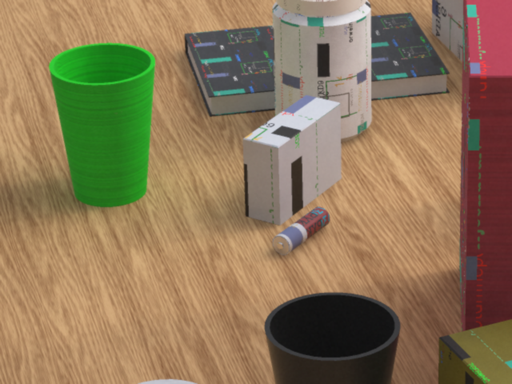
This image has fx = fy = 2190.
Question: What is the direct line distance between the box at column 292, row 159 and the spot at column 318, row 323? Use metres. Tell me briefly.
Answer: Close to 0.26 metres.

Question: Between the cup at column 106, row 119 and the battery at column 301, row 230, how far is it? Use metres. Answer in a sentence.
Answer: They're about 0.16 metres apart.

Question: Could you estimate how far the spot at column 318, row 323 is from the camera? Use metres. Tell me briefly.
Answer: Roughly 1.26 metres from the viewpoint.

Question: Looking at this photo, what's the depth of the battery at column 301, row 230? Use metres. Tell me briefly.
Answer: Around 1.47 metres.

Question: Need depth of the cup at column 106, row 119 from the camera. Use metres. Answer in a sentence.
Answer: Its depth is about 1.49 metres.

